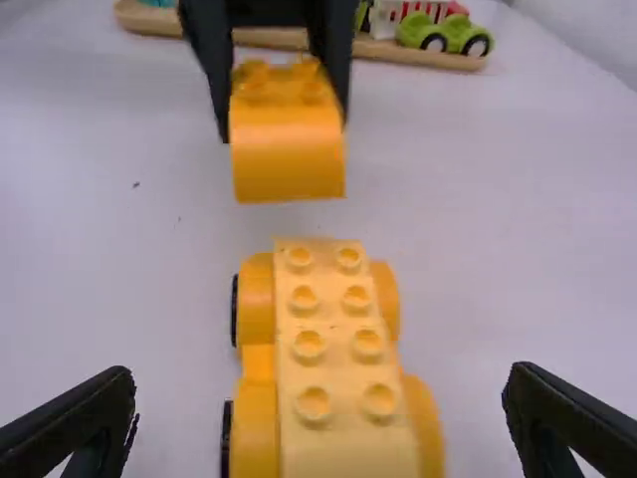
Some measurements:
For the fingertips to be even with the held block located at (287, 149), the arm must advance 3.7cm.
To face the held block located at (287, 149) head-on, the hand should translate 1.0cm left and 4.9cm up.
